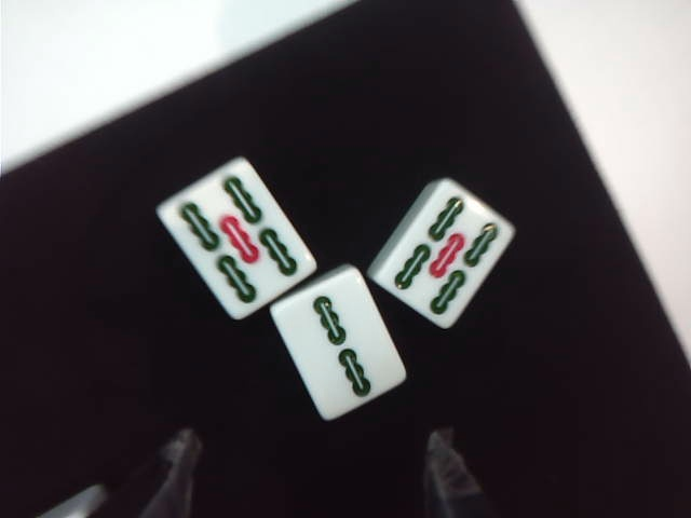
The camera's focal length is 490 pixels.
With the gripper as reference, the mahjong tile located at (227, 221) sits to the left.
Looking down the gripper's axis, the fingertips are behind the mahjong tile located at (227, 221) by 0.077 m.
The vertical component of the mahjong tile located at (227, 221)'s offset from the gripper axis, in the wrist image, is 0.015 m up.
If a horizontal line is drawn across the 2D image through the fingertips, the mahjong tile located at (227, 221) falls above it.
